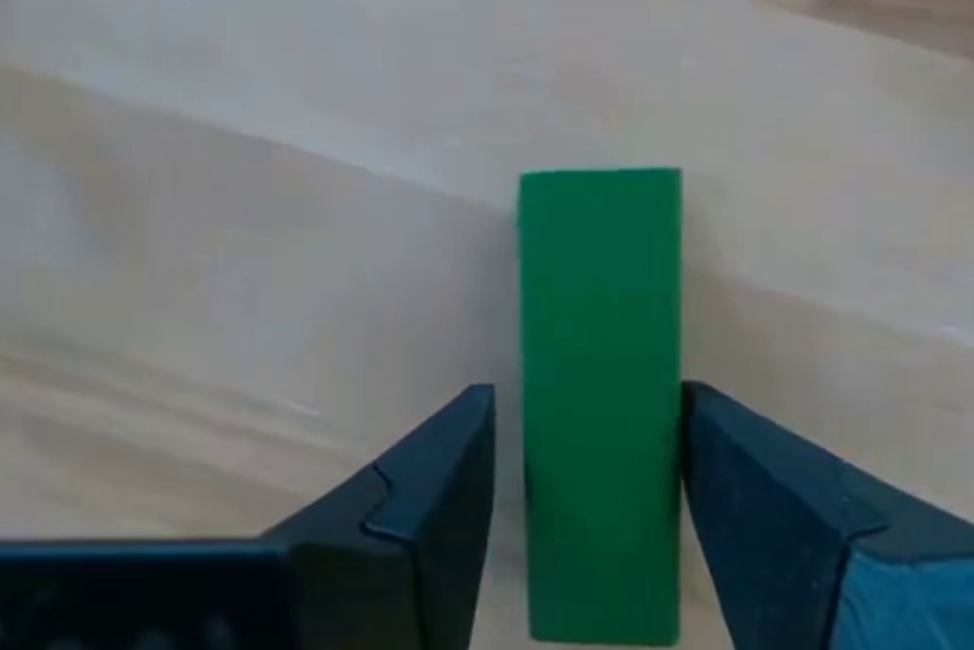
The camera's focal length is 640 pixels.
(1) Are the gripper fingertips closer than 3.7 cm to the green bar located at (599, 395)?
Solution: Yes.
